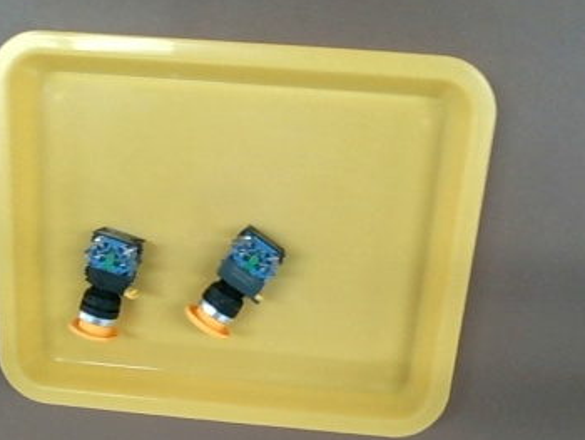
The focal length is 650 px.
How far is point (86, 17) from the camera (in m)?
0.44
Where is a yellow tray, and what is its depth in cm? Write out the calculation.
Position in the image: (167, 141)
Endpoints: (218, 418), (246, 44)
Size in pixels = √((246 − 218)² + (418 − 44)²) = 375 px
Actual size ≈ 26.3 cm
Distance = focal length × actual size ÷ size in pixels = 650 × 26.3 ÷ 375 = 45.6 cm
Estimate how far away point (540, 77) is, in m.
0.42
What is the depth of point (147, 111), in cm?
45.3
